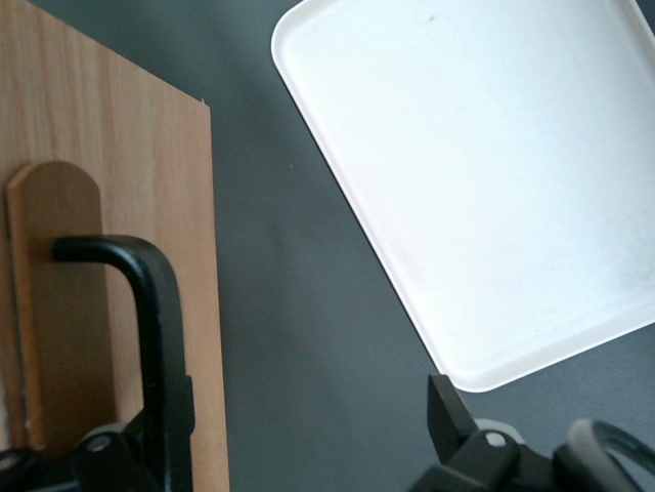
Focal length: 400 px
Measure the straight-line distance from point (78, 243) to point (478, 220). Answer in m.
0.311 meters
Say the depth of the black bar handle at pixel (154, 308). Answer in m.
0.107 meters
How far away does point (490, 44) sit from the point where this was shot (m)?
0.332 meters
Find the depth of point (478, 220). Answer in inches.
13.7 inches
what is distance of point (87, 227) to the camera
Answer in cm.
12.7 centimeters
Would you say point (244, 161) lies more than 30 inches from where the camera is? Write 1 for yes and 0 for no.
0
